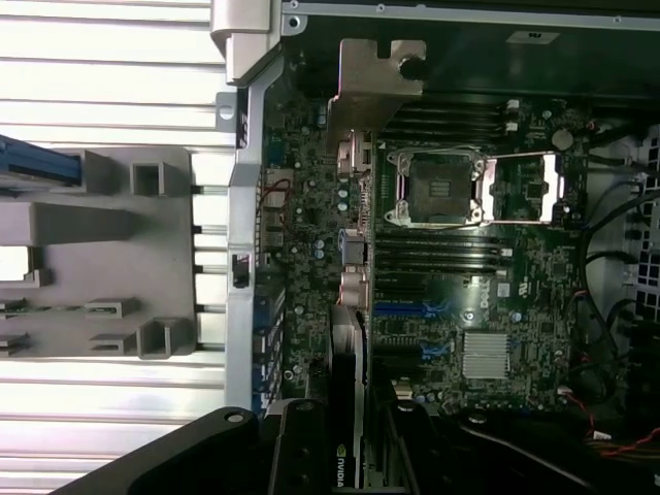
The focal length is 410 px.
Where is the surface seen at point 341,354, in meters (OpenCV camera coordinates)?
(0.004, 0.034, 0.135)

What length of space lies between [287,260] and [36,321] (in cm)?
26.0

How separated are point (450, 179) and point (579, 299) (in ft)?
0.553

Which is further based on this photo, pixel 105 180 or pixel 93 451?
pixel 93 451

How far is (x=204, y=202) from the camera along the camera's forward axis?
405 millimetres

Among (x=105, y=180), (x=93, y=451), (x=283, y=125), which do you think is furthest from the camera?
(x=93, y=451)

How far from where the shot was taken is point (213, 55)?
1.298 feet

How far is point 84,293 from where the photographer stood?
0.403 m

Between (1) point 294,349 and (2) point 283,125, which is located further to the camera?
(1) point 294,349

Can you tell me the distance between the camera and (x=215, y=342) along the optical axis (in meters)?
0.414

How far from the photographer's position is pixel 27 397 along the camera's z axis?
41.7 centimetres

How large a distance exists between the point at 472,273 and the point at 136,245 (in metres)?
0.330

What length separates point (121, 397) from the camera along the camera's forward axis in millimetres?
415

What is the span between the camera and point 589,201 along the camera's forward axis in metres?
0.391

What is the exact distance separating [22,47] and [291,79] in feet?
0.979

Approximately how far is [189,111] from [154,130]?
1.56 inches

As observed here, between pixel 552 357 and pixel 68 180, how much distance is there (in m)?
0.476

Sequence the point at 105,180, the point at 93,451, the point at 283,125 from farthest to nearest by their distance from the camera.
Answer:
1. the point at 93,451
2. the point at 105,180
3. the point at 283,125

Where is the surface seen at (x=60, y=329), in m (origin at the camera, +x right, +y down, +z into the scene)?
(-0.269, 0.077, 0.402)

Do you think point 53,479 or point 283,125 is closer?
point 283,125

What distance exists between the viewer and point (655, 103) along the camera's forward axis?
37.8cm

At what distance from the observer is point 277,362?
35.7cm

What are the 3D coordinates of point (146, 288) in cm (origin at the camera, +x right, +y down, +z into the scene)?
(-18.2, 3.6, 40.4)
